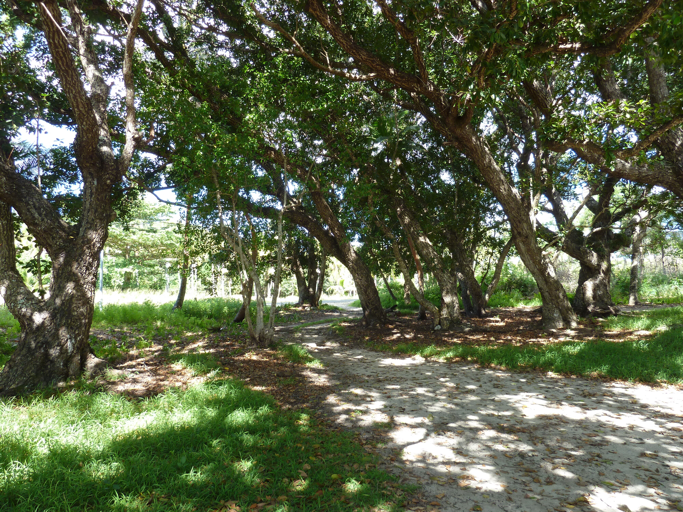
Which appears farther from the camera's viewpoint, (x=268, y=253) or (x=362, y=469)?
(x=268, y=253)

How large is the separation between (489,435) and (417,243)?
22.3ft

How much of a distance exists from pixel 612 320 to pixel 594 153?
4864 mm

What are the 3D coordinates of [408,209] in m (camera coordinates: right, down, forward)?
(1.95, -1.35, 10.66)

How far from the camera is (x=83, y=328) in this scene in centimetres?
544

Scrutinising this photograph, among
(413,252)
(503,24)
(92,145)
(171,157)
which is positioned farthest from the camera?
(413,252)

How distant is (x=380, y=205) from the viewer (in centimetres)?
1079

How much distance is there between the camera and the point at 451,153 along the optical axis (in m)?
10.9

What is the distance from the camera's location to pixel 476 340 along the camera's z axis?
29.7ft

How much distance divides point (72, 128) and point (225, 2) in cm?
457

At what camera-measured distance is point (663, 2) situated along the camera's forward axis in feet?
14.3

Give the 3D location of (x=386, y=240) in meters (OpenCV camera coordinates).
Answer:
(1.54, -0.53, 12.62)

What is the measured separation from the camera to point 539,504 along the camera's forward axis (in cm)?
278

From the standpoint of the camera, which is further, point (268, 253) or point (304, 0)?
point (268, 253)

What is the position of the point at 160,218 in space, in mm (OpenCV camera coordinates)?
(-15085, -3131, 30516)

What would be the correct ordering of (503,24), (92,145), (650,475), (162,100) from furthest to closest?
1. (162,100)
2. (92,145)
3. (503,24)
4. (650,475)

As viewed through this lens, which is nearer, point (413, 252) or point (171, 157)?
point (171, 157)

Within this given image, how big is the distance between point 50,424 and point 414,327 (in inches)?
375

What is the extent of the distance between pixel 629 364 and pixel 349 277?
119 ft

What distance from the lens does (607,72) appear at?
25.8ft

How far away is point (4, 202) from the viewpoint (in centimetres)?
536

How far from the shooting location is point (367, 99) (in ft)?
31.6

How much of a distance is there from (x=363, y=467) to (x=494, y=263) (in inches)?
565
